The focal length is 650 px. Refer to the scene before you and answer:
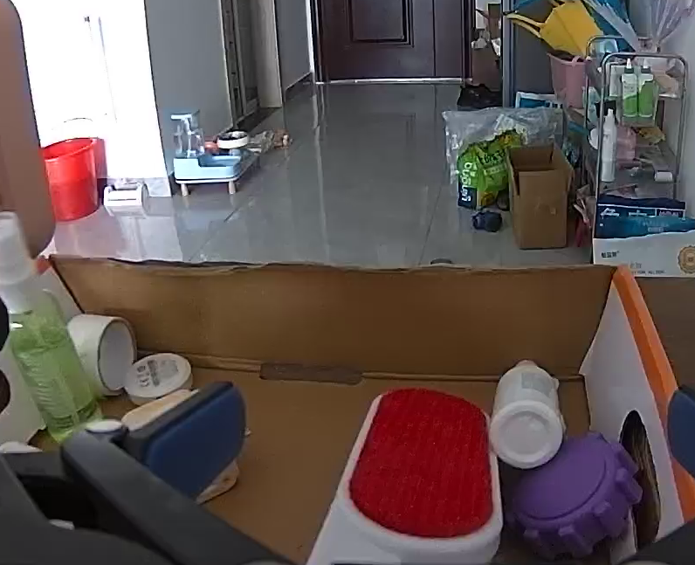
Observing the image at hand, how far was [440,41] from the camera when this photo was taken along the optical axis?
4.35m

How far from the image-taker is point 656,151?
1688 mm

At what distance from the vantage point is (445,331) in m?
0.33

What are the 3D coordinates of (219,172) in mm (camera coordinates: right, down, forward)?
(-571, -473, 2809)

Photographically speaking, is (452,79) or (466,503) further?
(452,79)

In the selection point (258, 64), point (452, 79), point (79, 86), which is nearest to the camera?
point (79, 86)

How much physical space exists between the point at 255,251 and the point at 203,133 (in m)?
1.14

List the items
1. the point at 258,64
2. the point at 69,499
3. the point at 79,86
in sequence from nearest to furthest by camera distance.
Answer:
the point at 69,499 → the point at 79,86 → the point at 258,64

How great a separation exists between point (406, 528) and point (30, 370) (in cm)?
19.9

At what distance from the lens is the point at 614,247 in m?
1.46

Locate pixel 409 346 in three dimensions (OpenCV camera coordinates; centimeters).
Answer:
(3.2, 3.4, 34.2)

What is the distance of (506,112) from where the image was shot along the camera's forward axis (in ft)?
8.34

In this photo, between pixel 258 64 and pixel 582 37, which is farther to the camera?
pixel 258 64

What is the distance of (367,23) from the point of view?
4.41 metres

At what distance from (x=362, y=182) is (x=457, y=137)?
0.48m

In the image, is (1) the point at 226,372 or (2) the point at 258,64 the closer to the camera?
(1) the point at 226,372

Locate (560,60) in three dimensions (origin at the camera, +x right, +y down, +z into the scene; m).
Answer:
(0.813, -0.865, 2.334)

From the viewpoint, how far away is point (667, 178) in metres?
1.73

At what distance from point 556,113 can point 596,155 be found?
621mm

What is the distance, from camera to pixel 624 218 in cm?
159.0

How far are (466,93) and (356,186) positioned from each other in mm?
1507

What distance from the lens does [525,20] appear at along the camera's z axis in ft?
7.79

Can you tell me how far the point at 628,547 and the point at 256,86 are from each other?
12.890 feet
